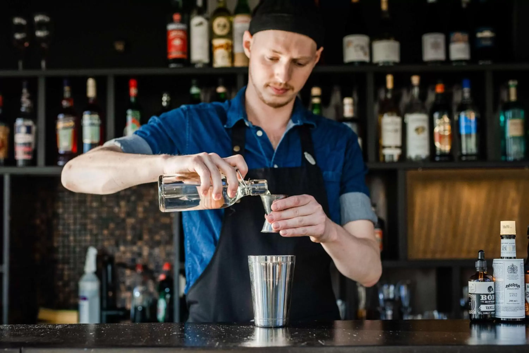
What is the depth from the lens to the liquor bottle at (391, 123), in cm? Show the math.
Edges: (388, 74), (391, 162)
Physical span across the view ≈ 35.5 cm
Span in the image = sqrt((391 - 388)^2 + (162 - 74)^2) = 88 px
Focal length ≈ 630 px
Depth = focal length * physical span / span in the image = 630 * 35.5 / 88 = 254.1 cm
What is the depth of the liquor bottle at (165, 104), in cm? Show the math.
Edges: (165, 91), (160, 114)
Physical span across the view ≈ 10.1 cm
Span in the image = sqrt((165 - 160)^2 + (114 - 91)^2) = 24 px
Depth = focal length * physical span / span in the image = 630 * 10.1 / 24 = 265.1 cm
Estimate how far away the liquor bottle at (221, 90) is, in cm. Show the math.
Edges: (221, 78), (221, 102)
Physical span across the view ≈ 9.9 cm
Span in the image = 102 - 78 = 24 px
Depth = focal length * physical span / span in the image = 630 * 9.9 / 24 = 259.9 cm
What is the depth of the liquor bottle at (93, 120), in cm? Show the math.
Edges: (89, 77), (92, 148)
Physical span across the view ≈ 28.5 cm
Span in the image = sqrt((92 - 89)^2 + (148 - 77)^2) = 71 px
Depth = focal length * physical span / span in the image = 630 * 28.5 / 71 = 252.9 cm
